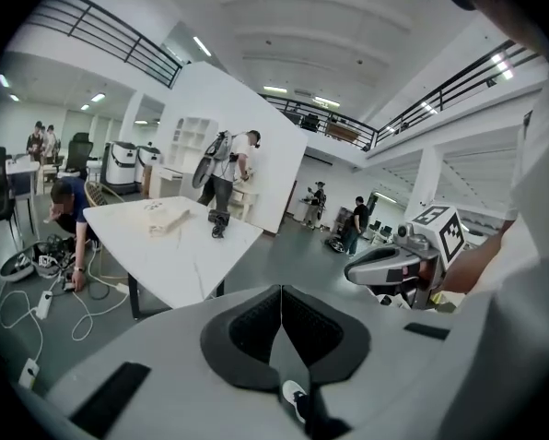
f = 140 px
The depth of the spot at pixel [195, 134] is 8.0 feet.
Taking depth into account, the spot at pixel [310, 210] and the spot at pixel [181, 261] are 15.7 feet apart.
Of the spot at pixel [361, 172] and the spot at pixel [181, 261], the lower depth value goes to the spot at pixel [181, 261].
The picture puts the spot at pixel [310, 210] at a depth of 16.0 feet.
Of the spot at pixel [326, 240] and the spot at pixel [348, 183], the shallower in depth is the spot at pixel [326, 240].
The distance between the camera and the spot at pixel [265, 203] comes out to 9.1 feet.
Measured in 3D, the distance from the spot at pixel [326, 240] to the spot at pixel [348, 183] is 9.1 feet.
